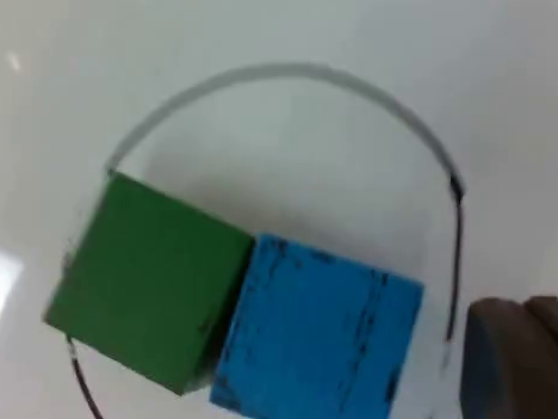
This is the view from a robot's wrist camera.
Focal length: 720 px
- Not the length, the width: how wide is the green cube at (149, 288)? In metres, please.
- 0.05 meters
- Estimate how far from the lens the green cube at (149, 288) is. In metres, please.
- 0.21 meters
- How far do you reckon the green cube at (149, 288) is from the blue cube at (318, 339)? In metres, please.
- 0.05 meters
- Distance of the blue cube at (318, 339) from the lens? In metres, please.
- 0.20 meters
